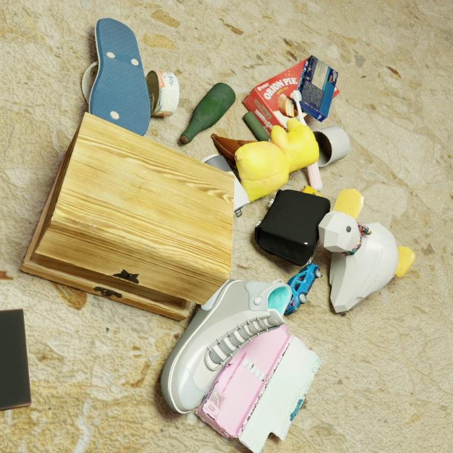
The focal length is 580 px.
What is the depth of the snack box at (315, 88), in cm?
131.7
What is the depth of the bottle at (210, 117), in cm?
117.0
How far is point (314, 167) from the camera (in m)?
1.247
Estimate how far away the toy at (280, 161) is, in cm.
117.1
